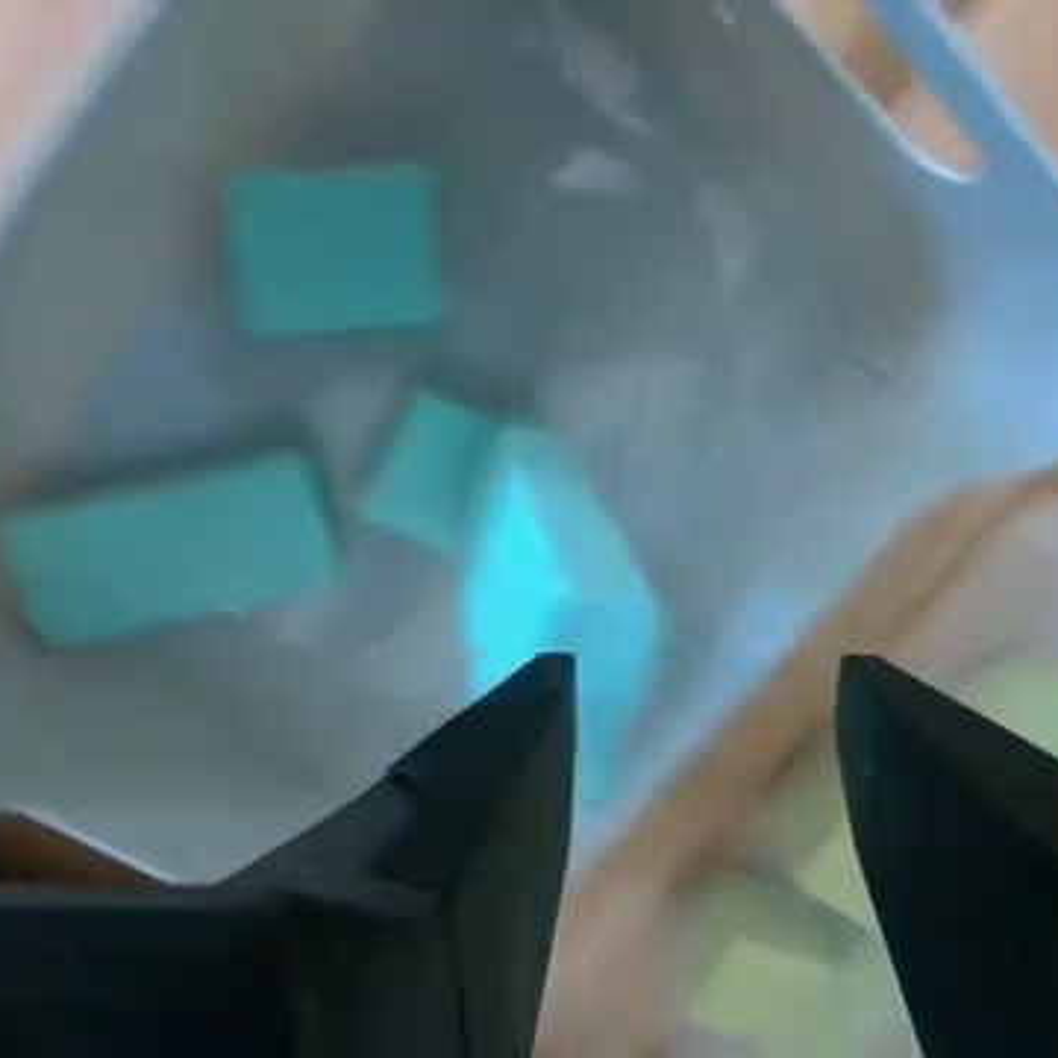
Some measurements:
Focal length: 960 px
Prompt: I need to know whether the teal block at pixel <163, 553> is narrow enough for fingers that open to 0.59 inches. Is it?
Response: no

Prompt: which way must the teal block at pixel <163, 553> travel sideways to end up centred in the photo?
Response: right

